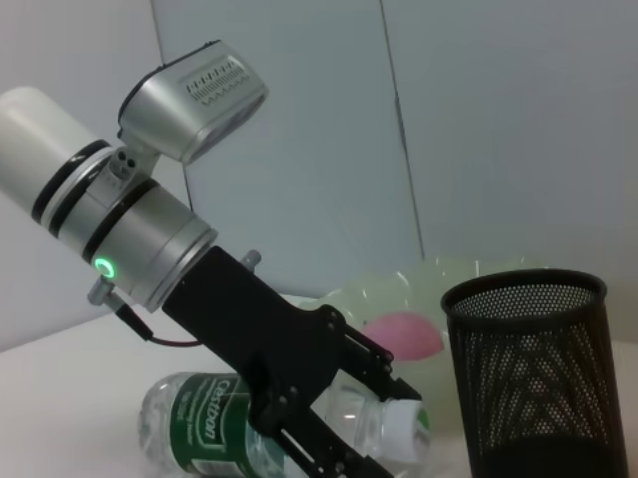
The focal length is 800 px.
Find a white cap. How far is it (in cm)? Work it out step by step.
Location: (406, 428)
Opposite edges: (382, 431), (429, 431)
Span in the image = 429 − 382 = 47 px
Real span ≈ 2.7 cm
Distance from the camera = focal length × real span ÷ span in the image = 800 × 2.7 ÷ 47 = 46.0 cm
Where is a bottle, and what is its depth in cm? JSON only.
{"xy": [196, 432], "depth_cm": 47.0}
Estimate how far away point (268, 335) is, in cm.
40.4
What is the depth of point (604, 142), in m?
0.57
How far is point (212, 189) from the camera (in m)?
0.98
